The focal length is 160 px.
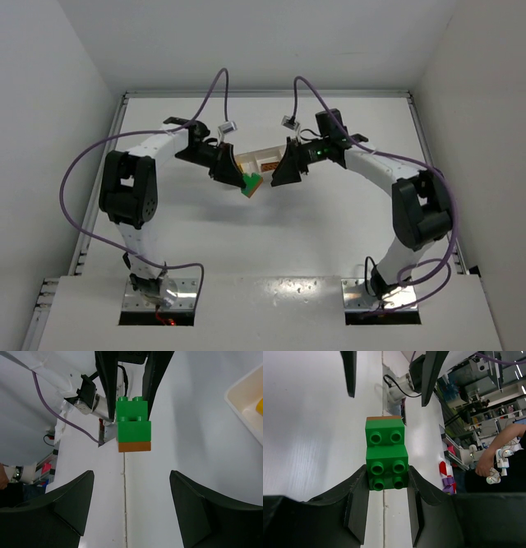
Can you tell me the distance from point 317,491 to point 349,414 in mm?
188

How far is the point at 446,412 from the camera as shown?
13.722 feet

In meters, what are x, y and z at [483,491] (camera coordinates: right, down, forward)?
(0.522, 0.248, 0.954)

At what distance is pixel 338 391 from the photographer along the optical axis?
363 millimetres

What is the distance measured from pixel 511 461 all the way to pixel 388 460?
3.436ft

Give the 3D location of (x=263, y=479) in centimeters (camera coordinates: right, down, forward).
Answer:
(-17.6, 4.0, 21.2)

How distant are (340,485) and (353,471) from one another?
0.814 ft

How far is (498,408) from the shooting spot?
4.607 m

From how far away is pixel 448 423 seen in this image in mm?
3548

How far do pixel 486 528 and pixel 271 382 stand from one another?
331 mm

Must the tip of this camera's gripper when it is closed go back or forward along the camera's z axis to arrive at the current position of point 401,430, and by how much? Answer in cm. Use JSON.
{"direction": "back", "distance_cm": 1.9}

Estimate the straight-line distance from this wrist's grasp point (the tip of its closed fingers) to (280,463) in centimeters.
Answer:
18.2

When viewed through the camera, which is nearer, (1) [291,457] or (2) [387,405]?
(1) [291,457]

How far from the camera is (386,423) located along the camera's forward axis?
135 mm

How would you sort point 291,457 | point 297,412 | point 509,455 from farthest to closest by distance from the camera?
point 509,455 → point 297,412 → point 291,457

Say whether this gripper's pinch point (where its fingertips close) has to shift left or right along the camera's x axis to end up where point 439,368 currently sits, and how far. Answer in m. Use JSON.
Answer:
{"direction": "right", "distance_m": 0.047}

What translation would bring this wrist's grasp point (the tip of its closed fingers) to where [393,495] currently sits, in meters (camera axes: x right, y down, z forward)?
(0.001, 0.102, 0.275)

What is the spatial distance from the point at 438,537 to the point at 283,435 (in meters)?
0.274

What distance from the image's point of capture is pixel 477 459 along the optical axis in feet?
3.562

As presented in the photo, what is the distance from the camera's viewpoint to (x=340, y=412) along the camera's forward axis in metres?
0.351

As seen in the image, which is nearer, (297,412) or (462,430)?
(297,412)

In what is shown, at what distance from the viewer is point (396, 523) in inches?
15.90

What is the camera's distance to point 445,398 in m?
4.428

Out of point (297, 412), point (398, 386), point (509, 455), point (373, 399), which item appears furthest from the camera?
point (509, 455)

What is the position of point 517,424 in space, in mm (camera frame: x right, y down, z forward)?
(707, -148, 928)

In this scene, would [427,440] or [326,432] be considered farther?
[427,440]
